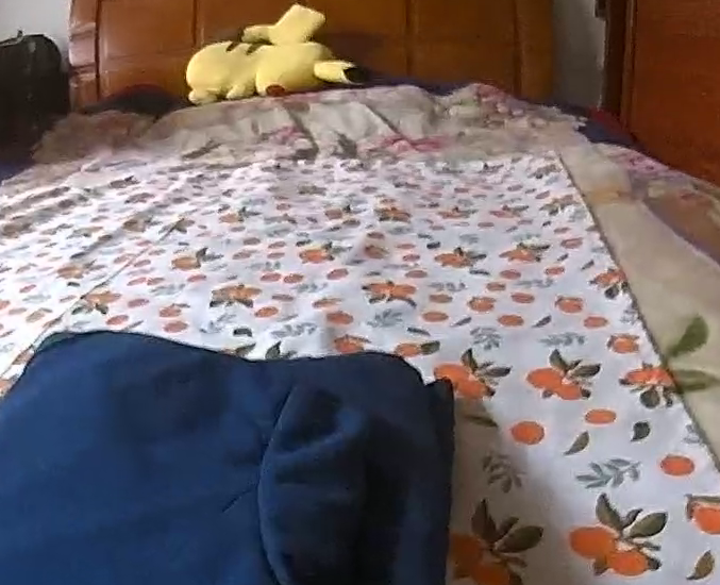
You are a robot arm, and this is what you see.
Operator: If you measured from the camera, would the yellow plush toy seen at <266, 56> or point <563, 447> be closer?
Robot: Point <563, 447>.
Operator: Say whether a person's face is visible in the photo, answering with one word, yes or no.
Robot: No
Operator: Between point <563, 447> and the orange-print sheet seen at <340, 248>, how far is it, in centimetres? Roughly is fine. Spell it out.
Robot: Thirty-eight centimetres.
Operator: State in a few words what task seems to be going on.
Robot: Folding laundry on a bed
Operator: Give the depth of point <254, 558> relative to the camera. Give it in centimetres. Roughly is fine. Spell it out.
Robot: Twenty centimetres.
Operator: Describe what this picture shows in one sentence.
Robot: A bed with a wooden headboard is covered in floral and orange-print fabric, with a dark blue piece of cloth in front and a yellow plush toy at the far end.
